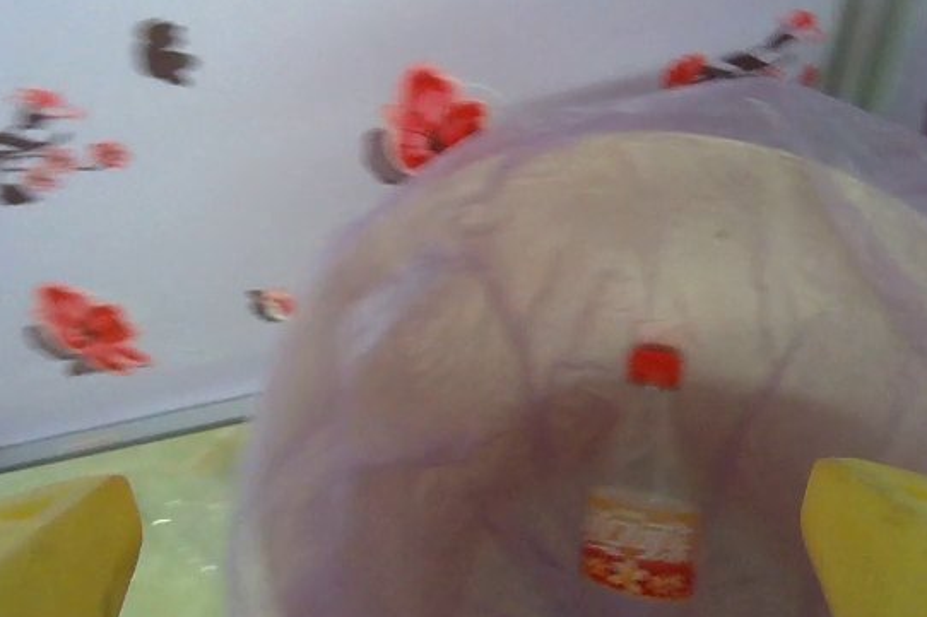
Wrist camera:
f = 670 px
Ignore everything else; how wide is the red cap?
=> approx. 2.9 cm
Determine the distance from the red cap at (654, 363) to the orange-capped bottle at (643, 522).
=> approx. 8.7 cm
